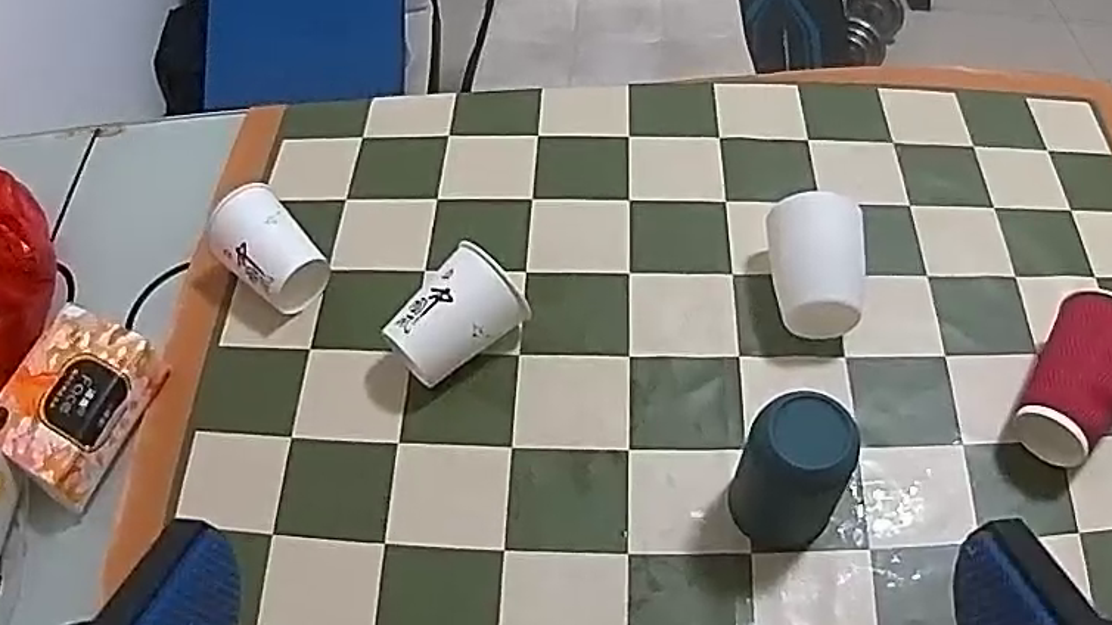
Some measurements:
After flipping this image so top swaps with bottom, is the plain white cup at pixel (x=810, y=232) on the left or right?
right
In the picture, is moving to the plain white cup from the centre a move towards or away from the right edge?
towards
